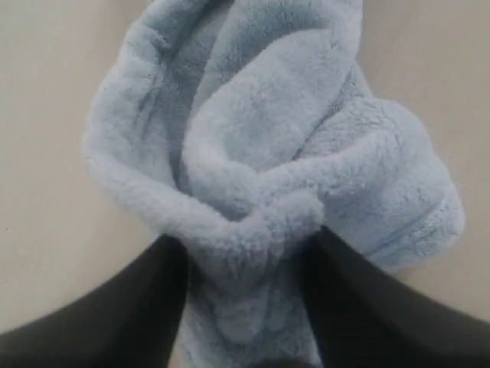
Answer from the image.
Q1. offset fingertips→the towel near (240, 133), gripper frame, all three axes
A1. 0.3 centimeters to the left, 3.4 centimeters up and 3.4 centimeters forward, gripper frame.

